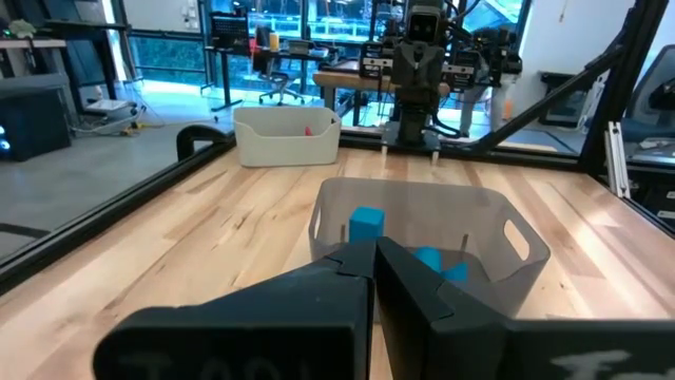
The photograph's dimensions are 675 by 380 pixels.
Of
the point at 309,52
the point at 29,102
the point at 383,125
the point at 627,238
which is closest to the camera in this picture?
the point at 627,238

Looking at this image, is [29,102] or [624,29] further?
[29,102]

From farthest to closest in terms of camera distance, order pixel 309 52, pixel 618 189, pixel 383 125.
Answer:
pixel 309 52 → pixel 383 125 → pixel 618 189

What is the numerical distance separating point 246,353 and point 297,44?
3888 millimetres

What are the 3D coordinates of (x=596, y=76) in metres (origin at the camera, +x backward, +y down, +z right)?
(-0.632, -0.219, 0.478)

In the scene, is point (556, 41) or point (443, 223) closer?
point (443, 223)

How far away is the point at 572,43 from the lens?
151.16 inches

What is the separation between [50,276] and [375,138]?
0.599 meters

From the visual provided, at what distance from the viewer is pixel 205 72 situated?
14.515 ft

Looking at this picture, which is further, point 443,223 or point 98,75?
point 98,75

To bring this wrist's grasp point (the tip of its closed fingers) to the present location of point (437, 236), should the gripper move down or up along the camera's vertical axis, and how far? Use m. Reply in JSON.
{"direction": "down", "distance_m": 0.032}

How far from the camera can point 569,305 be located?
0.336 meters

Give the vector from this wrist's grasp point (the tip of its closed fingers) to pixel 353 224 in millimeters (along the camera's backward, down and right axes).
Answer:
(-224, 11, 2)

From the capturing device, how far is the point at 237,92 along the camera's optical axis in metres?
4.406

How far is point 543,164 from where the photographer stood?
699mm

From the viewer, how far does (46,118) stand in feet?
9.032

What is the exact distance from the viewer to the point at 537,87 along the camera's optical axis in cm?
408.4

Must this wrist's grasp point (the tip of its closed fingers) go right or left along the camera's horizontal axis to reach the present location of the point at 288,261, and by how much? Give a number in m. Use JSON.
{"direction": "left", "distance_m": 0.068}

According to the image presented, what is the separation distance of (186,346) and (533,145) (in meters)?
0.907

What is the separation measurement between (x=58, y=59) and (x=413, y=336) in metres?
4.295

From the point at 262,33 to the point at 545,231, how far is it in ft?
12.862

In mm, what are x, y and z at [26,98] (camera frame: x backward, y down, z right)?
(-2599, -730, -2412)

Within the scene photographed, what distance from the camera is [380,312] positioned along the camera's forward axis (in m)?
0.095

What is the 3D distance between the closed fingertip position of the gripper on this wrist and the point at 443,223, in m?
0.311

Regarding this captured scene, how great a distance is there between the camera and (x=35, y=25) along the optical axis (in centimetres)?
298.8

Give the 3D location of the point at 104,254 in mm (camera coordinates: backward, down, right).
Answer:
(-364, 66, -254)

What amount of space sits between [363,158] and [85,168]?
2768 mm
